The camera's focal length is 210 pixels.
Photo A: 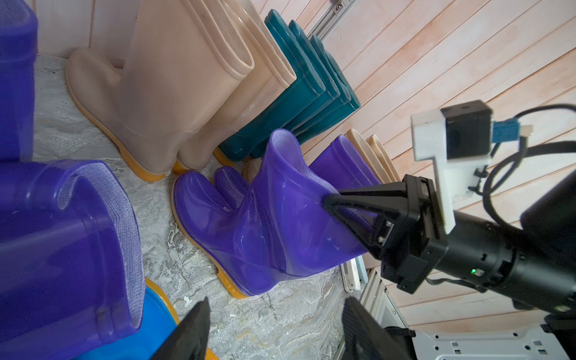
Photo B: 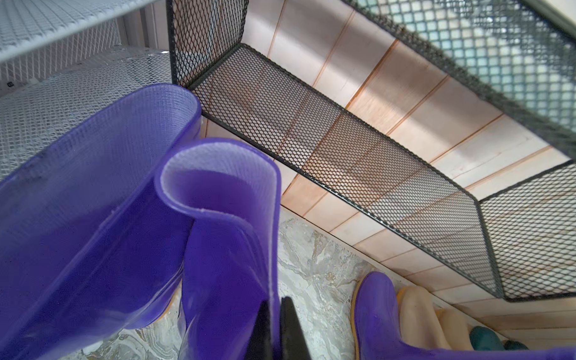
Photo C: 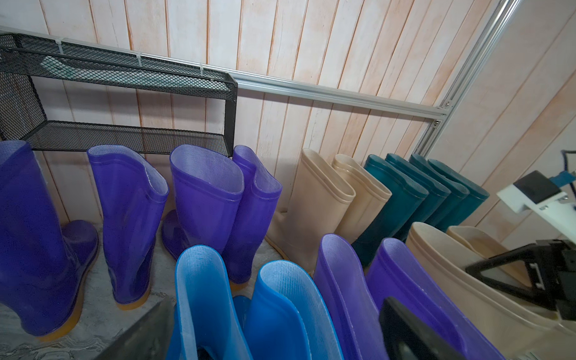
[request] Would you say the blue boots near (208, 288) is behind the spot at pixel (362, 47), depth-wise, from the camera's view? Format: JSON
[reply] {"answer": false}
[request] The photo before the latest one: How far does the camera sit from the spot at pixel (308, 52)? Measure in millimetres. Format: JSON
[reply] {"answer_mm": 251}
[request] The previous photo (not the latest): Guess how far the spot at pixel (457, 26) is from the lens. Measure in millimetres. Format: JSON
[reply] {"answer_mm": 101}
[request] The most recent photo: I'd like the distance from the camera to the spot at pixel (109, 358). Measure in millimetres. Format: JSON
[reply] {"answer_mm": 59}
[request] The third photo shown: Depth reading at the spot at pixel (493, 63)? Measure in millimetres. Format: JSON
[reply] {"answer_mm": 649}
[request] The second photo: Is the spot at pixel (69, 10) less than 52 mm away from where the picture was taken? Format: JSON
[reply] {"answer": false}
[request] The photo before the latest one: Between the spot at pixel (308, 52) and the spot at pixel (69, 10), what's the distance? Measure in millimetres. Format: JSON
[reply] {"answer_mm": 208}
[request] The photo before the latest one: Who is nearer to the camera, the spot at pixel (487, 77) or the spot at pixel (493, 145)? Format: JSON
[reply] {"answer": "spot at pixel (487, 77)"}
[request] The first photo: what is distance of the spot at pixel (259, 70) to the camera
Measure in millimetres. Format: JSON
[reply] {"answer_mm": 279}
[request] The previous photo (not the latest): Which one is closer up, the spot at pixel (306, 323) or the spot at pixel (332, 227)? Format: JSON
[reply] {"answer": "spot at pixel (306, 323)"}
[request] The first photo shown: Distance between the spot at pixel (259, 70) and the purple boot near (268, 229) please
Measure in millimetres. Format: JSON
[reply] {"answer_mm": 192}
